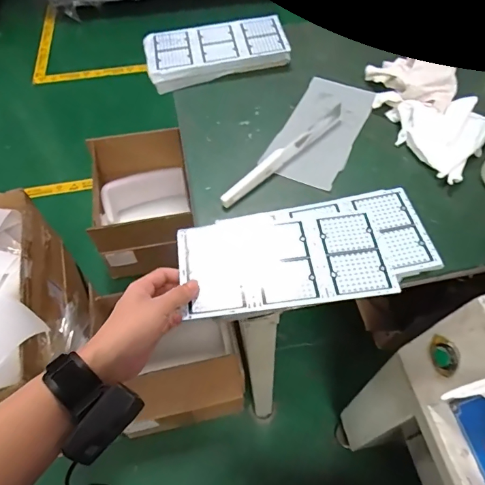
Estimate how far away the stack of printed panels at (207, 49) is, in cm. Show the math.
Endpoints: (147, 67), (285, 33)
True size ≈ 26.0 cm
Apparent size = √((285 − 147)² + (67 − 33)²) = 142 px
Focal length ≈ 410 px
Distance = focal length × true size / apparent size = 410 × 26.0 / 142 = 75.1 cm
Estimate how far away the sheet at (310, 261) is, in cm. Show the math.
Endpoints: (180, 283), (429, 235)
True size ≈ 30.2 cm
Apparent size = √((429 − 180)² + (283 − 235)²) = 254 px
Distance = focal length × true size / apparent size = 410 × 30.2 / 254 = 48.7 cm
